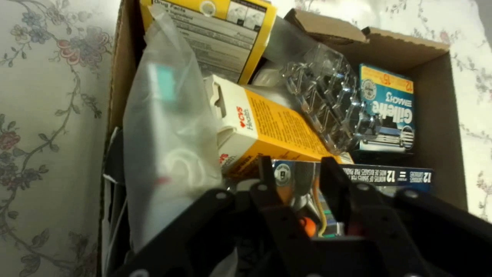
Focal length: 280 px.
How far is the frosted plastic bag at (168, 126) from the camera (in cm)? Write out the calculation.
Physical size ~ 4.0 cm
Edge pixels: (124, 130), (214, 122)
Apparent size = sqrt((214 - 124)**2 + (130 - 122)**2) = 90 px
Depth = focal length * physical size / apparent size = 280 * 4.0 / 90 = 12.4 cm
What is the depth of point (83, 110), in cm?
23.3
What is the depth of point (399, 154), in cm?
27.6
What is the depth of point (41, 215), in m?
0.21
